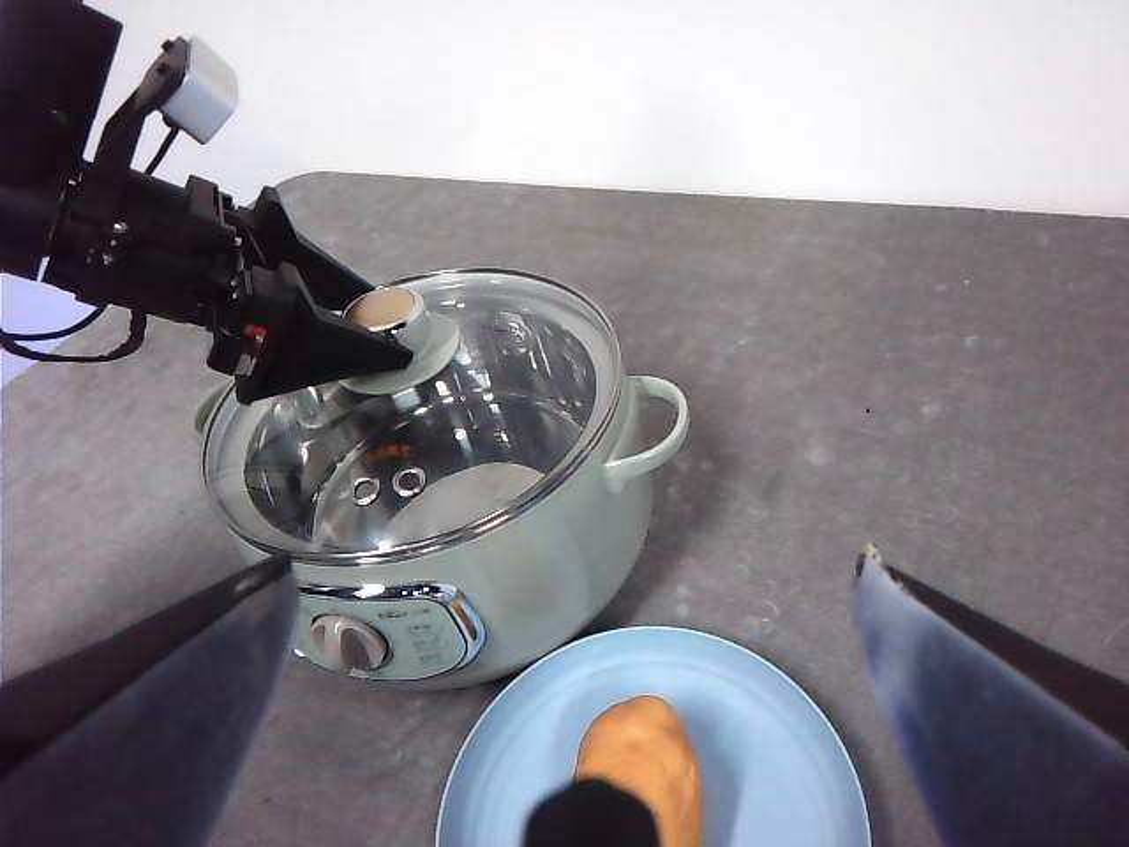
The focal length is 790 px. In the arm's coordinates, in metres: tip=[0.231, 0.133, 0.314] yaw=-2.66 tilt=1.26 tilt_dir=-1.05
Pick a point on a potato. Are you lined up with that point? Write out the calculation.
Potato: at (644, 757)
Spot straight below the gripper: below the image
Offset right in the image ≈ 0.000 m
Offset up in the image ≈ 0.093 m
Image right, in the arm's axes = (cos(yaw), sin(yaw)) = (cos(-2.66), sin(-2.66)) = (-0.886, -0.463)
Image up, in the arm's axes = (-sin(yaw), cos(yaw)) = (0.463, -0.886)
Move = offset right × image right + offset up × image up = 0.000 × (-0.886, -0.463) + 0.093 × (0.463, -0.886) = (0.043, -0.082) m
Target = tip + move = (0.231, 0.133) + (0.043, -0.082) = (0.274, 0.051) m
Length of the move = √(0.043² + (-0.082)²) = 0.093 m
Lined up (within 0.02 m)? 0.093 ≥ 0.02, so no
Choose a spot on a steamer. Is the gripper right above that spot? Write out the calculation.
Steamer: at (531, 532)
Spot straight below the gripper: below the image
Offset right in the image ≈ -0.045 m
Offset up in the image ≈ 0.177 m
Image right, in the arm's axes = (cos(yaw), sin(yaw)) = (cos(-2.66), sin(-2.66)) = (-0.886, -0.463)
Image up, in the arm's axes = (-sin(yaw), cos(yaw)) = (0.463, -0.886)
Move = offset right × image right + offset up × image up = -0.045 × (-0.886, -0.463) + 0.177 × (0.463, -0.886) = (0.122, -0.136) m
Target = tip + move = (0.231, 0.133) + (0.122, -0.136) = (0.353, -0.003) m
Length of the move = √(0.122² + (-0.136)²) = 0.183 m
Lined up (within 0.02 m)? 0.183 ≥ 0.02, so no
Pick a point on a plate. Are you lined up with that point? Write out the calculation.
Plate: at (794, 743)
Spot straight below the gripper: below the image
Offset right in the image ≈ 0.074 m
Offset up in the image ≈ 0.120 m
Image right, in the arm's axes = (cos(yaw), sin(yaw)) = (cos(-2.66), sin(-2.66)) = (-0.886, -0.463)
Image up, in the arm's axes = (-sin(yaw), cos(yaw)) = (0.463, -0.886)
Move = offset right × image right + offset up × image up = 0.074 × (-0.886, -0.463) + 0.120 × (0.463, -0.886) = (-0.010, -0.141) m
Target = tip + move = (0.231, 0.133) + (-0.010, -0.141) = (0.221, -0.008) m
Length of the move = √((-0.010)² + (-0.141)²) = 0.141 m
Lined up (within 0.02 m)? 0.141 ≥ 0.02, so no
